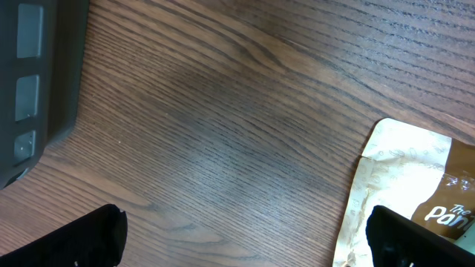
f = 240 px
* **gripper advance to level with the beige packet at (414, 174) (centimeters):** 5.0
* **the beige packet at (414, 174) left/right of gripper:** right
